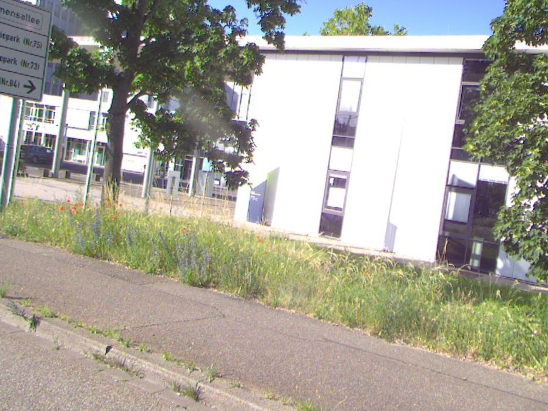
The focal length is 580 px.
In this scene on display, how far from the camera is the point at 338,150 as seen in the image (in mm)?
24455

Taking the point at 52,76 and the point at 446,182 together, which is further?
the point at 446,182

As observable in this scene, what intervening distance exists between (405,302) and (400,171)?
16.7 meters

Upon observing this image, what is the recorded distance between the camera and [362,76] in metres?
24.0

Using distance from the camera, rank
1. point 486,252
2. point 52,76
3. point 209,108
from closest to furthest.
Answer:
point 52,76
point 209,108
point 486,252

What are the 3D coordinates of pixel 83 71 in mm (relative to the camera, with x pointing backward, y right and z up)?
(-14286, -4475, 3065)

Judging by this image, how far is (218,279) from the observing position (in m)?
8.08

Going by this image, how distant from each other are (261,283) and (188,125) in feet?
37.7

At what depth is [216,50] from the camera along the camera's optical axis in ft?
43.7

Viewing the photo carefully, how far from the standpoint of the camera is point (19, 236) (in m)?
10.6

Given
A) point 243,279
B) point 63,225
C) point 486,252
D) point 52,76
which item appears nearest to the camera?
point 243,279

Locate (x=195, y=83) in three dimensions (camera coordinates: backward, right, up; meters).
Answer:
(-15.52, -2.01, 3.11)

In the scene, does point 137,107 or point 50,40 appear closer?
point 50,40

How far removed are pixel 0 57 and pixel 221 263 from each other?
6.50 meters

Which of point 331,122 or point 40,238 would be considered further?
point 331,122

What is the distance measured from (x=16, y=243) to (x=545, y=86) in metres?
9.91

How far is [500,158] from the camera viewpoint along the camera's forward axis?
28.5ft

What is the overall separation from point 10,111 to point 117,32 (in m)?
76.3

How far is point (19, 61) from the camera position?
39.0 feet

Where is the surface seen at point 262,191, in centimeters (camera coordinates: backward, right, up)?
(-2639, -48, 64)

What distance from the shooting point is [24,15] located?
1183 centimetres

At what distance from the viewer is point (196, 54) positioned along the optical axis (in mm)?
12929

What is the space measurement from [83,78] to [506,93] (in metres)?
10.3
